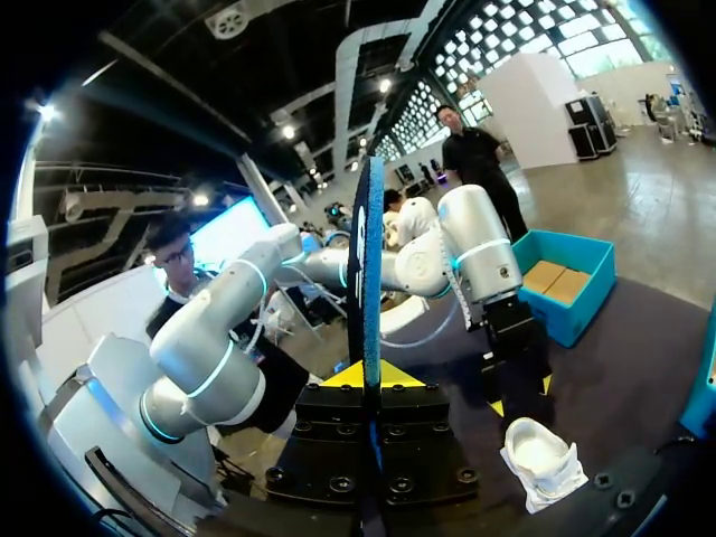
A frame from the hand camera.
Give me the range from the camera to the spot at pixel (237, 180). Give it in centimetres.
Somewhere near 546.8 cm.
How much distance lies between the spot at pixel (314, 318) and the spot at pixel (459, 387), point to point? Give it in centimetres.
My estimate is 330.7 cm.
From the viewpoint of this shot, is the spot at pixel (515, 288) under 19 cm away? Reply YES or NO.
NO.
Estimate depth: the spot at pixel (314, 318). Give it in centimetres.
About 362.9 cm from the camera.
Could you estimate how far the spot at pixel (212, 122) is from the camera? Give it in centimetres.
Roughly 337.3 cm.
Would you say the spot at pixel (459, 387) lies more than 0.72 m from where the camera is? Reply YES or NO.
NO.
